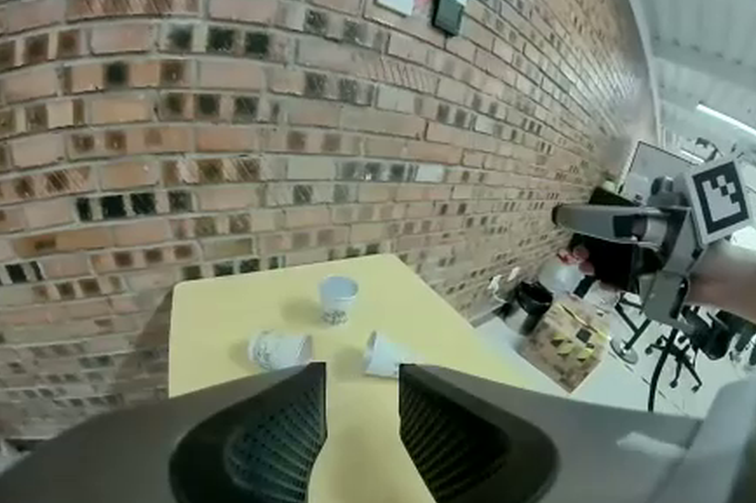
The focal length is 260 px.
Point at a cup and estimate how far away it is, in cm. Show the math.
Location: (338, 305)
Edge pixels: (338, 277), (338, 324)
Size in the image = 324 - 277 = 47 px
True size: about 9.3 cm
Distance from the camera = focal length * true size / size in the image = 260 * 9.3 / 47 = 51.4 cm
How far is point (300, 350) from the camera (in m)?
0.376
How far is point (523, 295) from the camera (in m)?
1.586
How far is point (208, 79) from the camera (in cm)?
38.3
